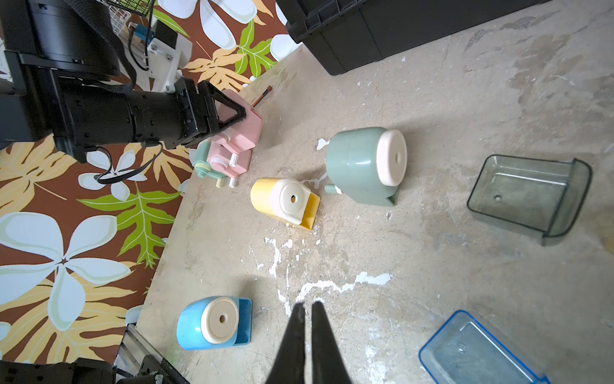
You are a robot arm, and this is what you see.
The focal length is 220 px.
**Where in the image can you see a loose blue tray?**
(x=472, y=353)

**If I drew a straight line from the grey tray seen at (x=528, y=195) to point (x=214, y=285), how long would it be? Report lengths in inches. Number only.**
18.3

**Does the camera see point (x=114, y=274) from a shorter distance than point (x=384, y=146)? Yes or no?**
no

